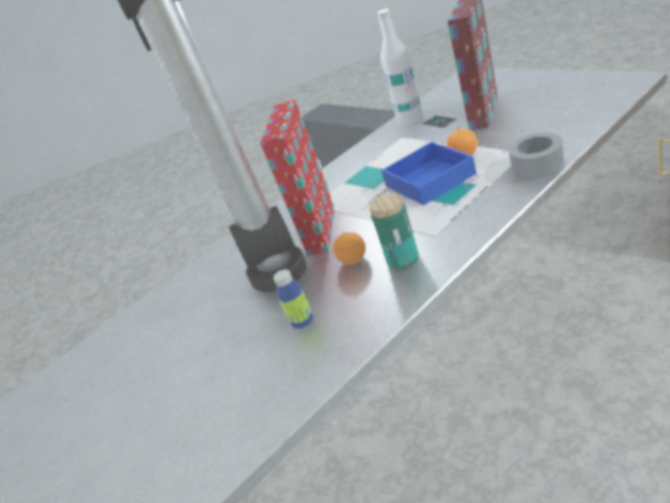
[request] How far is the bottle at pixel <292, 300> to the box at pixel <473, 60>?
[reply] I'd say 0.78 m.
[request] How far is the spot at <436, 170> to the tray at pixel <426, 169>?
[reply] I'd say 0.03 m.
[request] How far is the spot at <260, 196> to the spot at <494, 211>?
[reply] I'd say 0.48 m.
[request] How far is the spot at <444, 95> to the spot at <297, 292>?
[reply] I'd say 0.99 m.
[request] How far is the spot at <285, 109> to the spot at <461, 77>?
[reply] I'd say 0.48 m.
